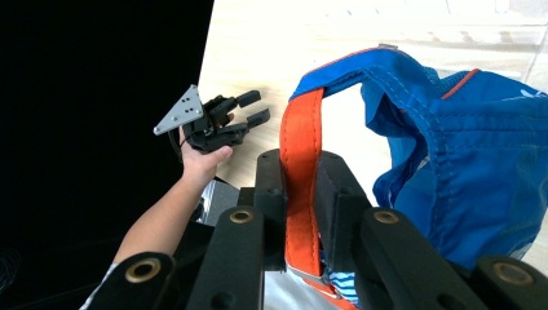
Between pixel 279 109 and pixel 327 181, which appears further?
pixel 279 109

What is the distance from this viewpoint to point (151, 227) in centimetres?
49.1

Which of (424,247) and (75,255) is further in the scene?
(75,255)

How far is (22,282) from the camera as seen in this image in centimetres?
99.1

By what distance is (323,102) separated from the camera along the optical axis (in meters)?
0.425

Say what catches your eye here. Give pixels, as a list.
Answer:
- blue crown [465, 168]

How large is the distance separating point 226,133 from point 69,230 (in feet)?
3.140

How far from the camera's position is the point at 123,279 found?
5.3 centimetres

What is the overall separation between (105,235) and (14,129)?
0.531m

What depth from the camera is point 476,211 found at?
0.312ft

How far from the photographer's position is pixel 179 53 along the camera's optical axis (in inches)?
40.84

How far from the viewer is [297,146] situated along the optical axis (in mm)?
105

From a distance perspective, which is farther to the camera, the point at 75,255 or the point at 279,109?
the point at 75,255

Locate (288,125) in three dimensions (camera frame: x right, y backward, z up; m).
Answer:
(0.006, -0.106, 0.011)

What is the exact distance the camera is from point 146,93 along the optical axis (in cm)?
101.1

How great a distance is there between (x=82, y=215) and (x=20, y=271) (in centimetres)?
25.7

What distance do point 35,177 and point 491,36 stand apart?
116.5 centimetres

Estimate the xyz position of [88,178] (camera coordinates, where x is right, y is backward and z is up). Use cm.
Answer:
(-66.2, -99.9, -8.7)
